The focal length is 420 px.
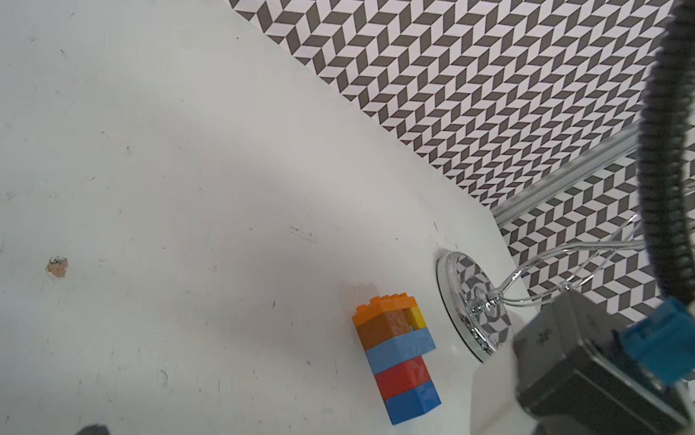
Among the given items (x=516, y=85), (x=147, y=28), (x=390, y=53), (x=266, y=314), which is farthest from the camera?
(x=516, y=85)

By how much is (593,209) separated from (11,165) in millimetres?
972

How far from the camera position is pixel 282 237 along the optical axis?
361 millimetres

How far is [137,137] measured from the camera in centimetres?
28.4

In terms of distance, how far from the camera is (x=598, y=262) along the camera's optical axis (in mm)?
884

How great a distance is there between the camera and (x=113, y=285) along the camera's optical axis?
22.2 cm

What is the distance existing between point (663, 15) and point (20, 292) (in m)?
0.872

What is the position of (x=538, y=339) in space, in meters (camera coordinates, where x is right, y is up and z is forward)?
(0.055, -0.033, 0.136)

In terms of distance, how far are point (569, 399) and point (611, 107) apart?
85.3cm

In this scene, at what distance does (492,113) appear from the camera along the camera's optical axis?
0.766 metres

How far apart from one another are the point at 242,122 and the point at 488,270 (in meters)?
0.510

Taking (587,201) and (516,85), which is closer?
(516,85)

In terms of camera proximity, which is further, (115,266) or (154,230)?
(154,230)

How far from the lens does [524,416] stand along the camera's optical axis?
128 millimetres

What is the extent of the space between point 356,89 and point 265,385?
478 mm

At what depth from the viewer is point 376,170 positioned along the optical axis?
58.1cm

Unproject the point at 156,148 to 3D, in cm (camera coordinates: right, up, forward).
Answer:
(-14.1, 4.7, 29.4)

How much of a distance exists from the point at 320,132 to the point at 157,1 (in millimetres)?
224

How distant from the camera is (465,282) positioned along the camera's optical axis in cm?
57.7

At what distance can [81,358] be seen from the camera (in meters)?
0.194

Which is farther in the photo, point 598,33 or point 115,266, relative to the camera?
point 598,33

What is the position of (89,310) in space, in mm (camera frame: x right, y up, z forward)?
(-134, -46, 207)

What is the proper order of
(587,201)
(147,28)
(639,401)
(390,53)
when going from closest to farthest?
(639,401)
(147,28)
(390,53)
(587,201)
